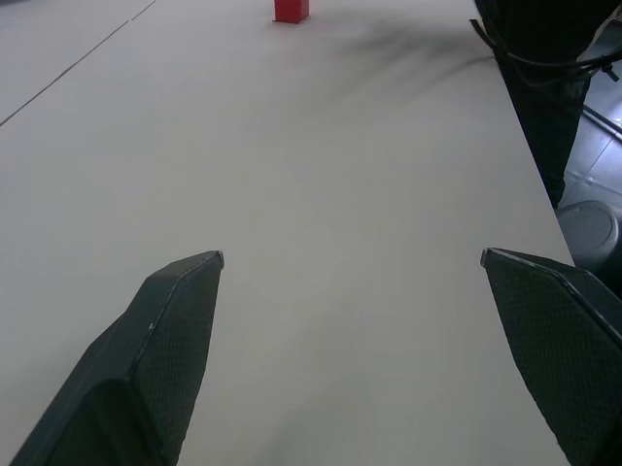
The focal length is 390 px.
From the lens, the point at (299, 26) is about 15.5 inches away.
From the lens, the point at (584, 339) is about 2.6 inches away.
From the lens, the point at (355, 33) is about 15.0 inches away.
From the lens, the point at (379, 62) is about 13.4 inches away.
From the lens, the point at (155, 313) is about 2.6 inches away.
